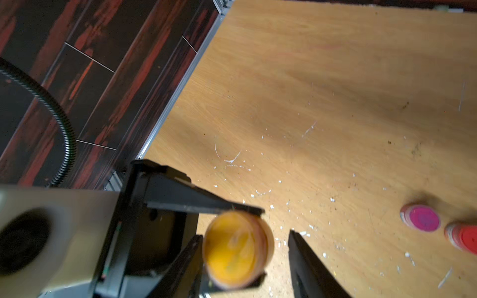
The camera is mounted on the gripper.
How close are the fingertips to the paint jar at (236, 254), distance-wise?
16 mm
